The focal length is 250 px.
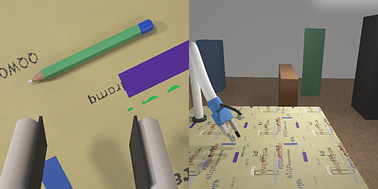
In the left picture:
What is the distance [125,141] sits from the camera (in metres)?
0.17

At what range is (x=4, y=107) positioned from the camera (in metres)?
0.17

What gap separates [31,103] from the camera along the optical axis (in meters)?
0.17

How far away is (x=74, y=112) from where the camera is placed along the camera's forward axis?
0.17 m

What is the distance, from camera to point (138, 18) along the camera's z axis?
0.17 m

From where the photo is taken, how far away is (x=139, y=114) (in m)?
0.17

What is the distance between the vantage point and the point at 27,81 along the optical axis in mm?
170
